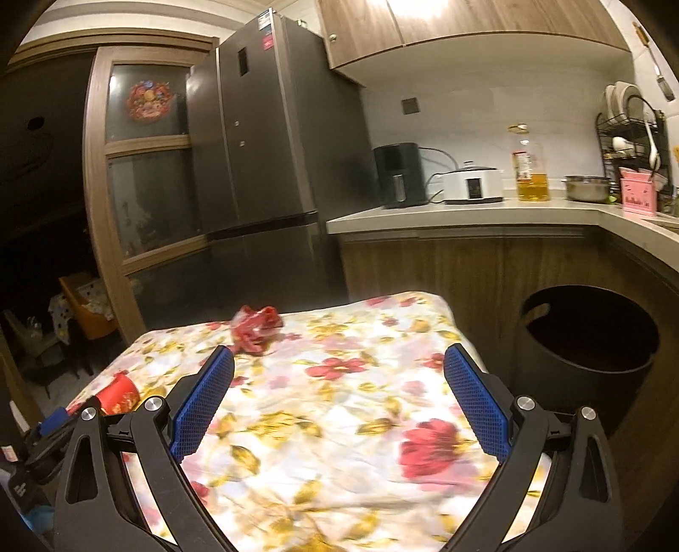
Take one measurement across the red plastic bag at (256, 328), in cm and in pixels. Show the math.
True span ~ 7.4 cm
Edges: (255, 355), (257, 311)
Span in the image = sqrt((257 - 255)**2 + (355 - 311)**2) = 44 px
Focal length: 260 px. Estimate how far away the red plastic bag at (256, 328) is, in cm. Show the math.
Depth = focal length * true span / span in the image = 260 * 7.4 / 44 = 43.7 cm
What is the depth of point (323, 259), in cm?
98.0
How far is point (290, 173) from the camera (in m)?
0.859
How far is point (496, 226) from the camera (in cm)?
69.7
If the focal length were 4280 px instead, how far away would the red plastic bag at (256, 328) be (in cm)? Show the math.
Depth = focal length * true span / span in the image = 4280 * 7.4 / 44 = 719.8 cm
